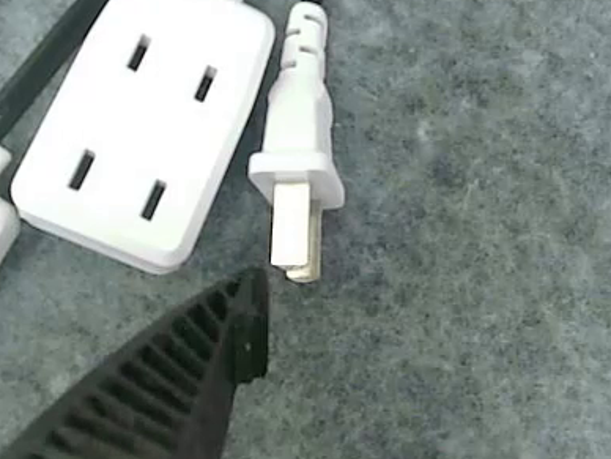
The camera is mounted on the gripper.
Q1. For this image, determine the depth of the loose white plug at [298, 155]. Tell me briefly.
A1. 121 millimetres.

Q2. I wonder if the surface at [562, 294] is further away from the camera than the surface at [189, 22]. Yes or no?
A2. yes

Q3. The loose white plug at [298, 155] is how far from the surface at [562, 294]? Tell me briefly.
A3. Somewhere around 68 millimetres.

